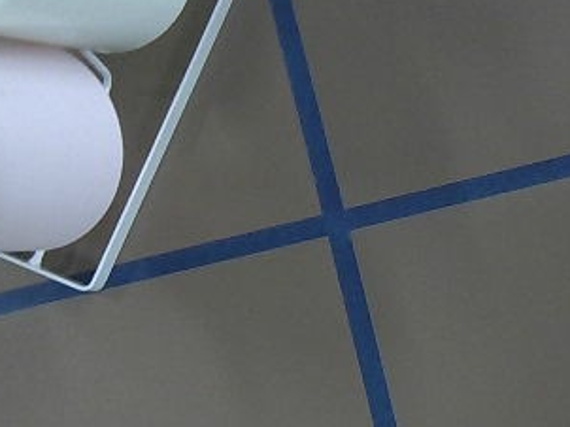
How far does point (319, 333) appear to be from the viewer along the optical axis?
38.9 centimetres

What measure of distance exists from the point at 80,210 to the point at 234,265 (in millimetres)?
105

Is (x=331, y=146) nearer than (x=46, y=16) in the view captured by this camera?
No

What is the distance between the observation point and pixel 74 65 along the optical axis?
31.3cm

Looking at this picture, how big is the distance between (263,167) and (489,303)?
11.8 centimetres

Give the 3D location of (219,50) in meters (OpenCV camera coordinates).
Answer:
(-0.029, -0.074, 0.410)

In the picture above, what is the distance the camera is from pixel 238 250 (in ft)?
1.307

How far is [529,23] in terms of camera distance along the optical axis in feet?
1.291

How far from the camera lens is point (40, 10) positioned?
0.278 m

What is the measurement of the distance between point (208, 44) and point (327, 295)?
4.94 inches

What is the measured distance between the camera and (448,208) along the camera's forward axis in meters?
0.389

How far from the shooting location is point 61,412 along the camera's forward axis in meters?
0.400

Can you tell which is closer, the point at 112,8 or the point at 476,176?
the point at 112,8

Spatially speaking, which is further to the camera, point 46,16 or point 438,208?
point 438,208

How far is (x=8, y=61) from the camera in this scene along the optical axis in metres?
0.288

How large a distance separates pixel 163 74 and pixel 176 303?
104 millimetres

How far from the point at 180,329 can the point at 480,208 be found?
14.5cm

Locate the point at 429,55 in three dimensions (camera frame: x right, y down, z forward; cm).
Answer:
(6.5, -7.1, 39.8)

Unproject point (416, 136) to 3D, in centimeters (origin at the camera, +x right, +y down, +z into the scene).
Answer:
(5.9, -3.4, 39.4)

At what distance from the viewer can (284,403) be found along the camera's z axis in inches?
15.27

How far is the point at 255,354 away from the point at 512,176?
0.457 ft
